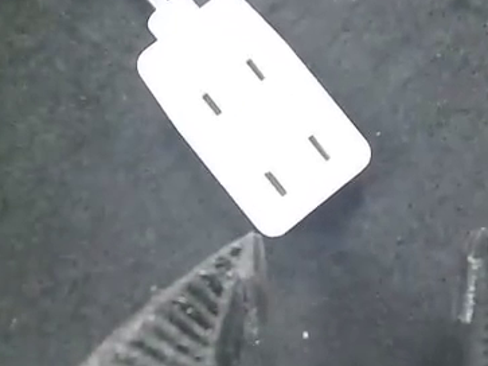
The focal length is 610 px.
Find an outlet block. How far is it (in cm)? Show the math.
Location: (254, 131)
Edges: (166, 4), (324, 200)
Size in the image = √((324 − 166)² + (200 − 4)²) = 252 px
True size ≈ 5.6 cm
Depth = focal length × true size ÷ size in the image = 610 × 5.6 ÷ 252 = 13.6 cm
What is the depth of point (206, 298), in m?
0.11
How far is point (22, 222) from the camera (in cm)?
14.4
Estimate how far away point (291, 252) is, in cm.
14.9
